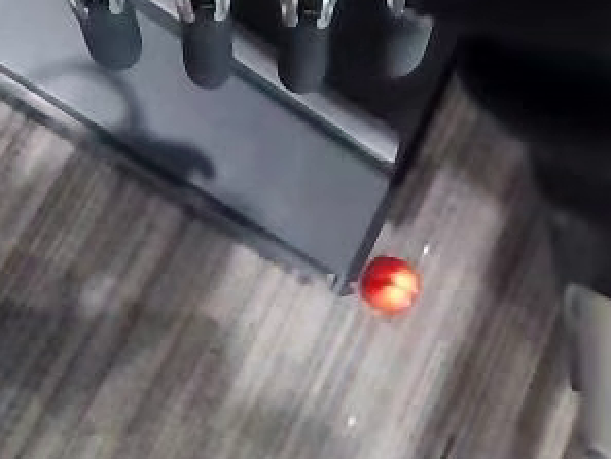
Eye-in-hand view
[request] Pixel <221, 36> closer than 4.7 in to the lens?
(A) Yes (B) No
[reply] B
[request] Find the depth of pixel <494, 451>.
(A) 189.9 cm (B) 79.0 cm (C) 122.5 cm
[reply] B
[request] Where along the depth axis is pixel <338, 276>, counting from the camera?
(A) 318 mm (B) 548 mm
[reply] B
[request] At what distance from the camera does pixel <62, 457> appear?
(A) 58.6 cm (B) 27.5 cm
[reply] A
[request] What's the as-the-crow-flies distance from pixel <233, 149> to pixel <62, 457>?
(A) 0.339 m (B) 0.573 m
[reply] A
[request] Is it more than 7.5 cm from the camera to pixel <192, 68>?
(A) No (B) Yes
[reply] B
